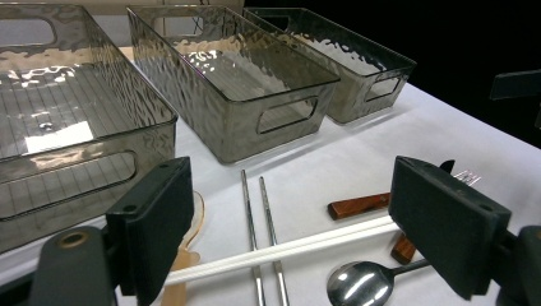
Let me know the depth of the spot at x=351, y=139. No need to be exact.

37cm

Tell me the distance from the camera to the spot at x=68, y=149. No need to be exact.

16cm

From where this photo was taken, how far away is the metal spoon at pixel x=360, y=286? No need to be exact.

20cm

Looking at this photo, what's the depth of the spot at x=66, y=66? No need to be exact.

36cm

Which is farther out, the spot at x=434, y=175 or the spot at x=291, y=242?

the spot at x=291, y=242

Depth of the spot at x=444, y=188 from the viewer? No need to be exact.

7cm

